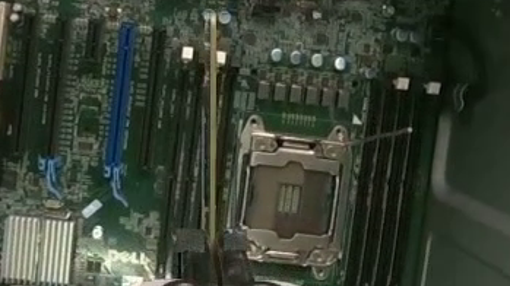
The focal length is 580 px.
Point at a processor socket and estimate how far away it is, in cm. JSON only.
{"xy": [294, 178], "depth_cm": 37.2}
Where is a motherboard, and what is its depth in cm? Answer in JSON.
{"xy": [114, 86], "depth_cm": 36.6}
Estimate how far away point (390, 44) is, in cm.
37.4
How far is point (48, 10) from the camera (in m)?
0.368
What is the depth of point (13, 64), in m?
0.367
